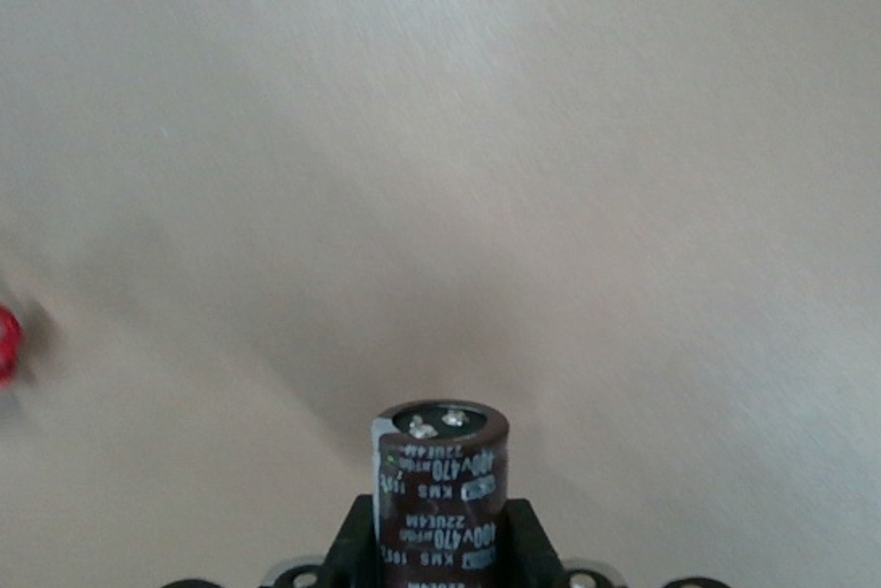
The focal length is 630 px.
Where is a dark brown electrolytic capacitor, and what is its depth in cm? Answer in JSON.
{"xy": [438, 480], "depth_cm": 12.4}
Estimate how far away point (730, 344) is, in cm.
19.0
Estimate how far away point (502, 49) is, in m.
0.18
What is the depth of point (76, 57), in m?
0.19
